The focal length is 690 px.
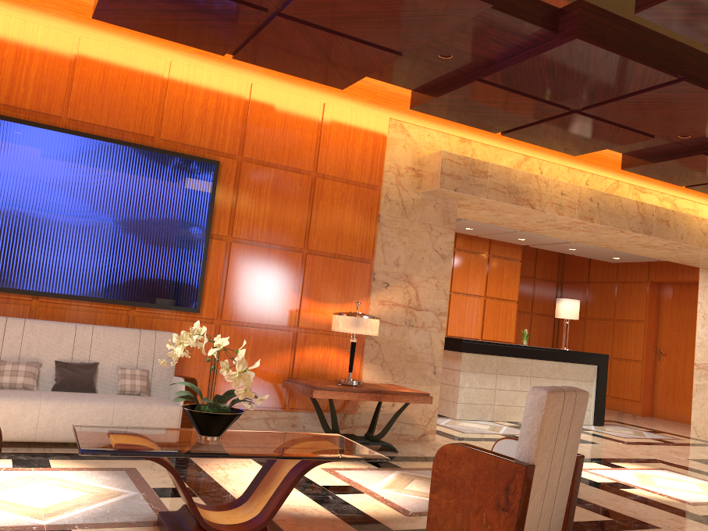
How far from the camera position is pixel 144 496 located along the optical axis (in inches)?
169

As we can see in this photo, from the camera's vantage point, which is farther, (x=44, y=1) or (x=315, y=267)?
(x=315, y=267)

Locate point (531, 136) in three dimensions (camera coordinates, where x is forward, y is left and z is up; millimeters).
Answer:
(7025, -1814, 1322)

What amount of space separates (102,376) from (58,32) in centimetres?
300

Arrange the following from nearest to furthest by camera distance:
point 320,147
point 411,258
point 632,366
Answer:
point 320,147, point 411,258, point 632,366

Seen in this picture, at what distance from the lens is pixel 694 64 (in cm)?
525

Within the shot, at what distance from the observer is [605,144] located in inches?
277

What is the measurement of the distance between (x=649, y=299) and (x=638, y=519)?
965 centimetres

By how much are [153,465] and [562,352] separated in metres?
7.28

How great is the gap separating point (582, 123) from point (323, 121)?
258 centimetres

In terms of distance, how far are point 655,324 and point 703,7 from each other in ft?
35.8

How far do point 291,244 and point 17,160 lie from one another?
2566 mm

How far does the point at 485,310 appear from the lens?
12937 millimetres

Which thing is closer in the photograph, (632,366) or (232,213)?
(232,213)

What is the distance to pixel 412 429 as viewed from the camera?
25.1ft

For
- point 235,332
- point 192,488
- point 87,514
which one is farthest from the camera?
point 235,332

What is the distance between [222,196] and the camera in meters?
6.67

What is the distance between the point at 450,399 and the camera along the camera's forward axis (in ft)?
32.9

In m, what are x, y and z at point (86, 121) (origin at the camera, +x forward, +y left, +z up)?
(6.12, 2.36, 1.27)

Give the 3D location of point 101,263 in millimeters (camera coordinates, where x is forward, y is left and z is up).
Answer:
(6104, 2210, 18)

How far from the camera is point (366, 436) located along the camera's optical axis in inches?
267

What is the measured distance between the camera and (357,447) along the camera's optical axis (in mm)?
3941

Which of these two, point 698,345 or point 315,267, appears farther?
point 698,345
